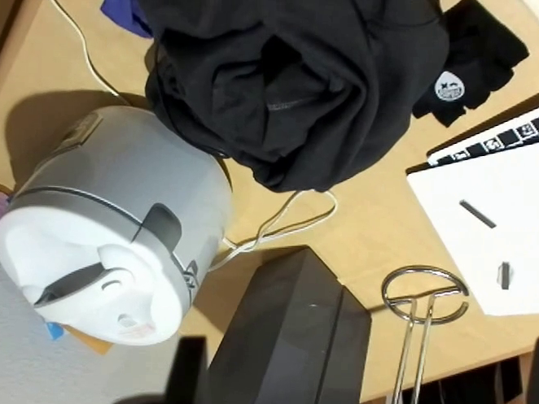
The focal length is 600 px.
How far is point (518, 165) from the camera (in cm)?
69.9
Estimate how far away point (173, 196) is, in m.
0.742
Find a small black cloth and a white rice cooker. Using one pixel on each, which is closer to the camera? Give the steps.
Small black cloth: pixel (479, 58), depth: about 60.2 cm
White rice cooker: pixel (116, 216), depth: about 68.2 cm
Comparison: 60.2 < 68.2
Closer: small black cloth
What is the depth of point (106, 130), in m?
0.763
